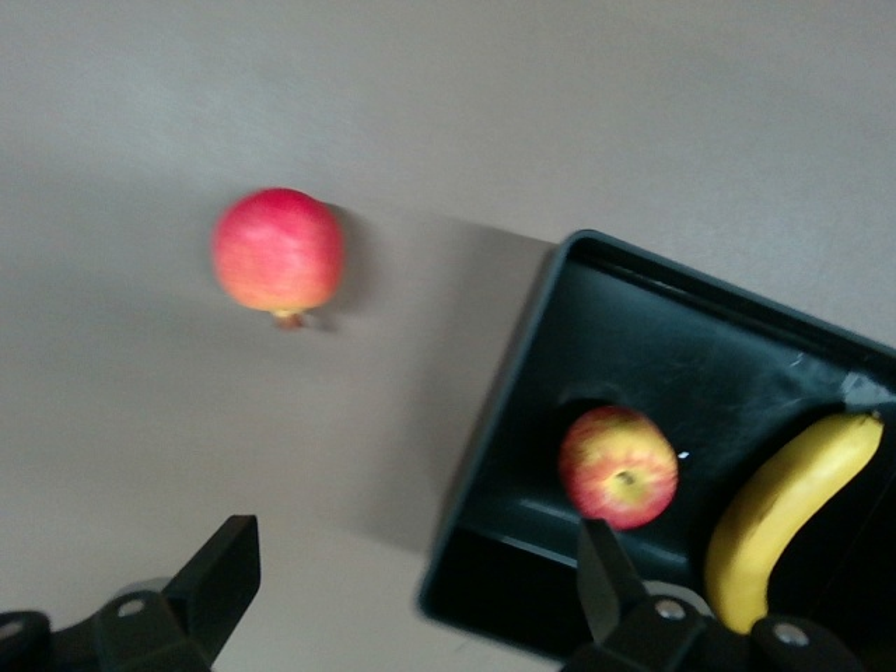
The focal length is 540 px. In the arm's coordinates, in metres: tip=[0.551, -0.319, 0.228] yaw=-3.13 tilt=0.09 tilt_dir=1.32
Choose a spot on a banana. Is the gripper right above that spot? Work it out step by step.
Banana: at (787, 511)
Going straight down, the gripper lands at: (445, 375)
Gap right in the image ≈ 0.221 m
Gap up in the image ≈ -0.083 m
Image right, in the arm's axes = (cos(yaw), sin(yaw)) = (cos(-3.13), sin(-3.13)) = (-1.000, -0.012)
Image up, in the arm's axes = (-sin(yaw), cos(yaw)) = (0.012, -1.000)
Move = gap right × image right + gap up × image up = 0.221 × (-1.000, -0.012) + (-0.083) × (0.012, -1.000) = (-0.222, 0.080) m
New position = tip + move = (0.551, -0.319) + (-0.222, 0.080) = (0.329, -0.239) m
Distance to move = √((-0.222)² + 0.080²) = 0.236 m
Lined up (within 0.02 m)? 0.236 ≥ 0.02, so no
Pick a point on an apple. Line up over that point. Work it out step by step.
Apple: at (618, 466)
Going straight down, the gripper lands at: (445, 375)
Gap right in the image ≈ 0.105 m
Gap up in the image ≈ -0.041 m
Image right, in the arm's axes = (cos(yaw), sin(yaw)) = (cos(-3.13), sin(-3.13)) = (-1.000, -0.012)
Image up, in the arm's axes = (-sin(yaw), cos(yaw)) = (0.012, -1.000)
Move = gap right × image right + gap up × image up = 0.105 × (-1.000, -0.012) + (-0.041) × (0.012, -1.000) = (-0.105, 0.040) m
New position = tip + move = (0.551, -0.319) + (-0.105, 0.040) = (0.446, -0.279) m
Distance to move = √((-0.105)² + 0.040²) = 0.112 m
Lined up already (within 0.02 m)? 0.112 ≥ 0.02, so no
